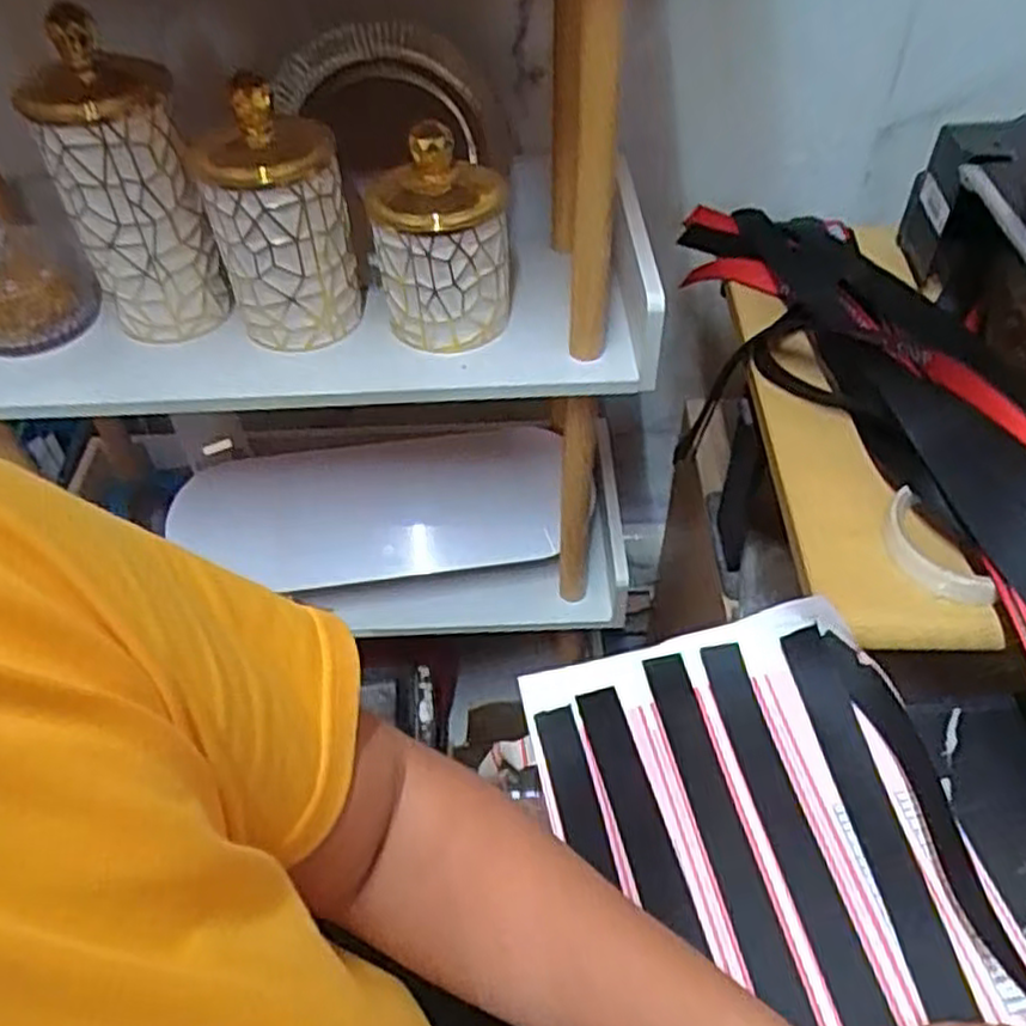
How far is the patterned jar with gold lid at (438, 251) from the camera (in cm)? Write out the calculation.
Edges: (421, 121), (465, 352)
Actual size ~ 18.4 cm
Size in the image = sqrt((465 - 421)**2 + (352 - 121)**2) = 235 px
Focal length ~ 850 px
Depth = focal length * actual size / size in the image = 850 * 18.4 / 235 = 66.6 cm
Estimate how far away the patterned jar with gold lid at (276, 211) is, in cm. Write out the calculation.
Edges: (237, 71), (324, 348)
Actual size ~ 22.5 cm
Size in the image = sqrt((324 - 237)**2 + (348 - 71)**2) = 290 px
Depth = focal length * actual size / size in the image = 850 * 22.5 / 290 = 65.9 cm
